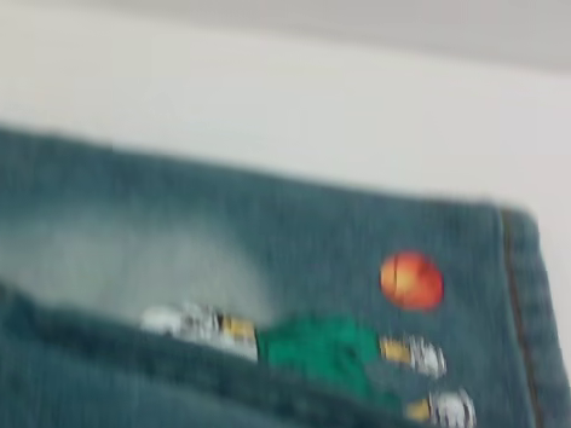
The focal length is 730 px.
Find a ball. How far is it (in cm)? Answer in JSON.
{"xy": [411, 279], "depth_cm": 32.6}
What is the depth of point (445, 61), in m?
0.42
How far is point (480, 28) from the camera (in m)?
0.40
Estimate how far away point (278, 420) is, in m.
0.27
